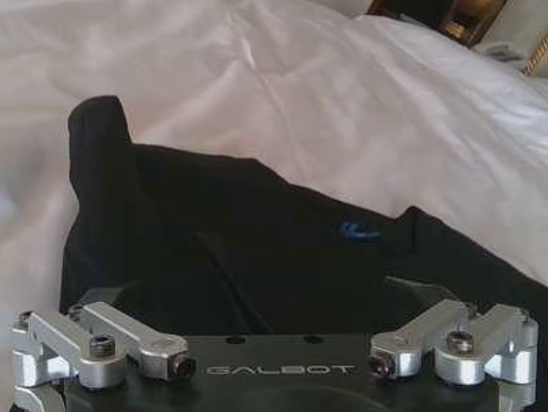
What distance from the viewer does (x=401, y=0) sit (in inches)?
139.06

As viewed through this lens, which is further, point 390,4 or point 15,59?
point 390,4

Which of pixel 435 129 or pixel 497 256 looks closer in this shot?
pixel 497 256

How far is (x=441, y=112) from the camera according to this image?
0.923m

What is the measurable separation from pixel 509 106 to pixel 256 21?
0.618 metres

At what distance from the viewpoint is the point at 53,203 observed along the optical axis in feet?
0.950

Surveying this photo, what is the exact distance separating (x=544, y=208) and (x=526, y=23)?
81.69 inches

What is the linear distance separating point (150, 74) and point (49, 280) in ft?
0.993

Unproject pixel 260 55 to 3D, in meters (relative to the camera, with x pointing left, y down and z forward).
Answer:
(0.019, -0.211, 0.735)

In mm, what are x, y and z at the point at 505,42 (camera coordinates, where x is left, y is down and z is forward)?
(-989, -703, 2318)

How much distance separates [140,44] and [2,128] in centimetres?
27.1

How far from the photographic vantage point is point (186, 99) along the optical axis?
496mm

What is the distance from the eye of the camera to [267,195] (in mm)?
372

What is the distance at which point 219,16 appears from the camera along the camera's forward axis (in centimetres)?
79.5

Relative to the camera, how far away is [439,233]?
475mm

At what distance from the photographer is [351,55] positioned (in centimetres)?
103.6

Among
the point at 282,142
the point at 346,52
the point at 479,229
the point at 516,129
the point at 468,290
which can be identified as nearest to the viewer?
the point at 468,290

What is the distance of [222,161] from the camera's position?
0.376 meters

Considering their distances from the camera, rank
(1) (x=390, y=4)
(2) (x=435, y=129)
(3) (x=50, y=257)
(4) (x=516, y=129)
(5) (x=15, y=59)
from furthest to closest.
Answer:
(1) (x=390, y=4) → (4) (x=516, y=129) → (2) (x=435, y=129) → (5) (x=15, y=59) → (3) (x=50, y=257)

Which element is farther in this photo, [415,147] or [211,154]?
[415,147]

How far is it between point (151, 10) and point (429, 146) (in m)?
0.411

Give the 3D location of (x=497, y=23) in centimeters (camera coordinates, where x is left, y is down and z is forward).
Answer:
(-108.2, -89.0, 262.0)

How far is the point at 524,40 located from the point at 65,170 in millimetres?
2579
